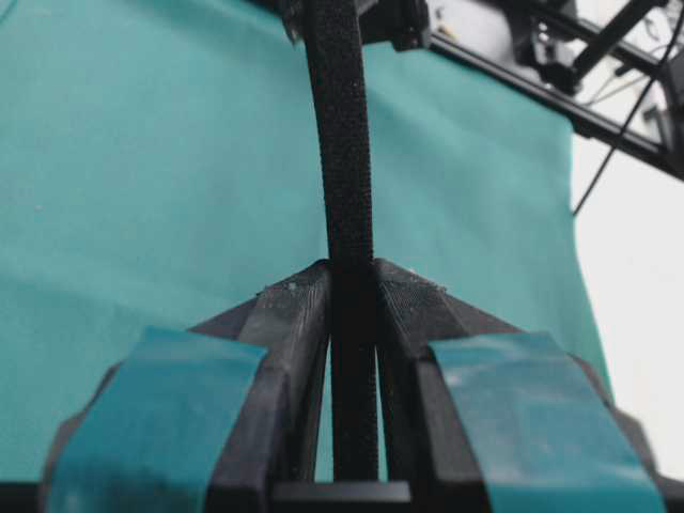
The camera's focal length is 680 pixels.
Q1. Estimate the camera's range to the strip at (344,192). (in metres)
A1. 0.140 metres

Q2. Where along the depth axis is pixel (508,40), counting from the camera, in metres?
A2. 0.688 metres

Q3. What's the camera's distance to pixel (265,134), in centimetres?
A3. 46.2 centimetres

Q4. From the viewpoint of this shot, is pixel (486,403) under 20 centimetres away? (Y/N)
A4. Y

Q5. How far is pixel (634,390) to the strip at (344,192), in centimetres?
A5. 41.9 centimetres

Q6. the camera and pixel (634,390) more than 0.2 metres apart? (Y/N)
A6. Y

